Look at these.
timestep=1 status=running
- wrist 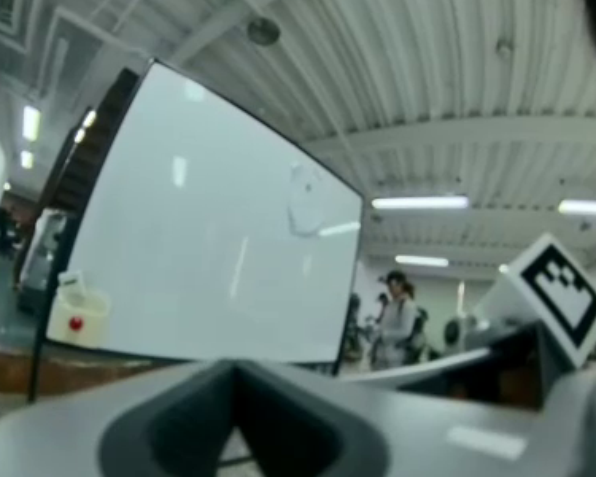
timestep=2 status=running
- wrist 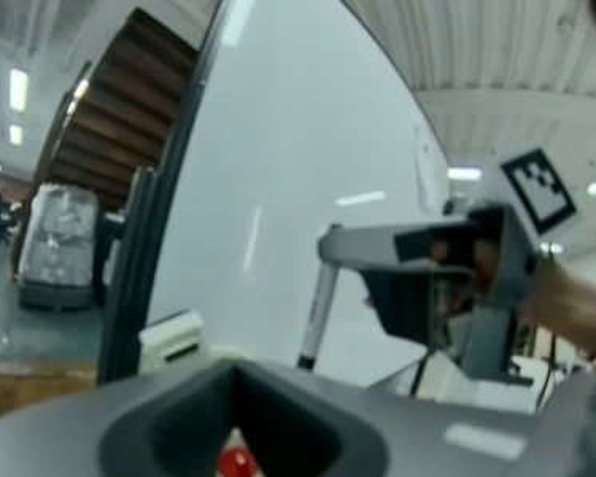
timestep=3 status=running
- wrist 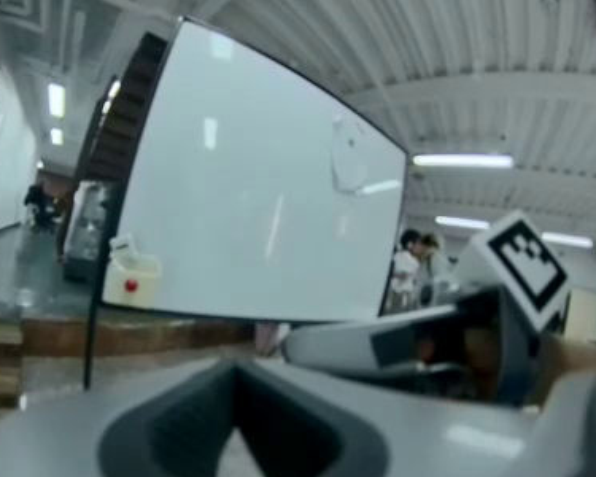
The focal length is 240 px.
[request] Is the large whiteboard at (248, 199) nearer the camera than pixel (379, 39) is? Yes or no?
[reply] Yes
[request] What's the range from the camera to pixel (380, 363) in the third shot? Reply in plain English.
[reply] From the look of it, pixel (380, 363) in the third shot is 0.14 m from the camera.
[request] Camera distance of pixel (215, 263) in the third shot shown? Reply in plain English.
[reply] From the look of it, pixel (215, 263) in the third shot shown is 0.68 m from the camera.
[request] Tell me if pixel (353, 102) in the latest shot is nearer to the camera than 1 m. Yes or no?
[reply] No
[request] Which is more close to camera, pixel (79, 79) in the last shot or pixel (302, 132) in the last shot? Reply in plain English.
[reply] For pixel (79, 79) in the last shot versus pixel (302, 132) in the last shot, closer to the camera is pixel (302, 132) in the last shot.
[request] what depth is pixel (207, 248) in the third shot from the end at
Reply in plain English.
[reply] Along the camera's viewing axis, pixel (207, 248) in the third shot from the end is 0.71 m out.
